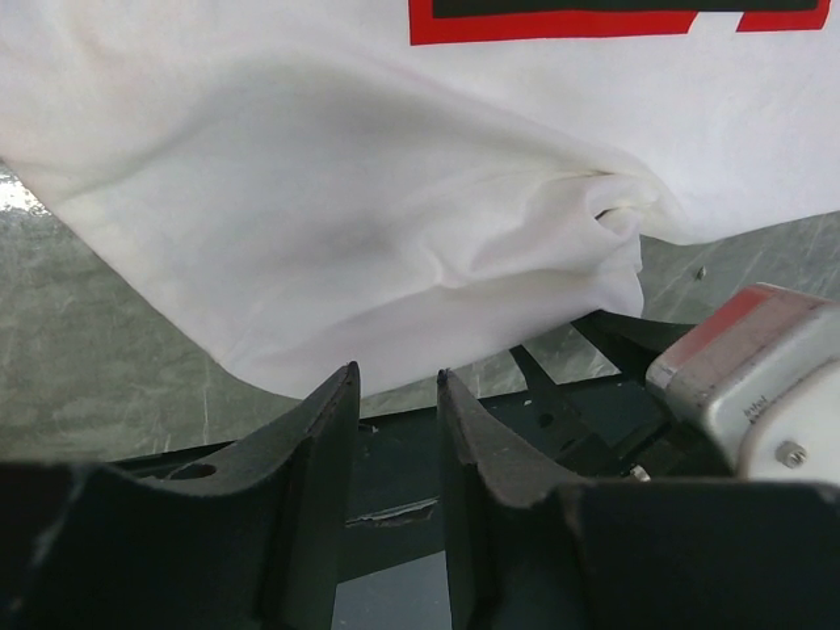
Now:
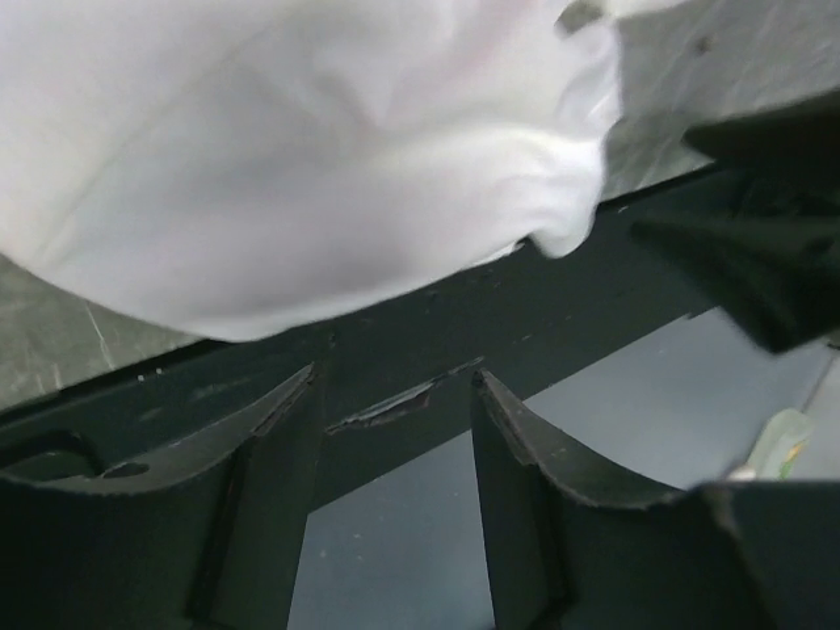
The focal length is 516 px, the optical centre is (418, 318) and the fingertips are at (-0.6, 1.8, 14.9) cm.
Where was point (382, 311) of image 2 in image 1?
[410, 435]
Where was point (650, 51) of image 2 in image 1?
[653, 274]
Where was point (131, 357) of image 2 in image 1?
[221, 438]
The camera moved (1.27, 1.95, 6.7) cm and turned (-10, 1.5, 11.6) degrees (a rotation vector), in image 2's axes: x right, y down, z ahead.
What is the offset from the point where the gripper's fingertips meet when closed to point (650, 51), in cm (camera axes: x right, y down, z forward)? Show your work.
In image 1: (653, 274)
Lens distortion: small
Without the rotation = (653, 274) rotated by (10, -1.5, -11.6) degrees = (622, 136)
Parallax in y = 136 - 51 = 85 px
Pixels from centre = 136 - 318 = -182 px
Depth = (focal length * move down - pixels from centre * move ahead) / parallax = (516 * 1.95 - (-182) * 6.7) / 85 = (1006.2 - (-1219.4)) / 85 = 2225.6 / 85 = 26.2 cm
Right of the camera ≈ 12.0 cm
Down from the camera ≈ -13.7 cm
From the fingertips = (right, down, depth) - fingertips = (12.0, -13.7, 26.2) - (-0.6, 1.8, 14.9) = (12.6, -15.5, 11.3) cm
Would the fingertips close on that exact spot? no
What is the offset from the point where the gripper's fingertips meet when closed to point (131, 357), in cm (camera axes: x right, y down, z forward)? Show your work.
In image 1: (221, 438)
Lens distortion: small
Without the rotation = (221, 438) rotated by (10, -1.5, -11.6) degrees = (231, 385)
Parallax in x = 231 - 131 = 100 px
Pixels from centre = 231 - 418 = -187 px
Depth = (focal length * move right - pixels from centre * move ahead) / parallax = (516 * 1.27 - (-187) * 6.7) / 100 = (655.32 - (-1252.9)) / 100 = 1908.22 / 100 = 19.1 cm
Right of the camera = (x - centre x) * depth / focal length = (131 - 418) * 19.1 / 516 = -10.6 cm
Down from the camera = (y - centre y) * depth / focal length = (357 - 318) * 19.1 / 516 = 1.4 cm
From the fingertips = (right, down, depth) - fingertips = (-10.6, 1.4, 19.1) - (-0.6, 1.8, 14.9) = (-10.0, -0.4, 4.2) cm
Would the fingertips close on that exact spot? no
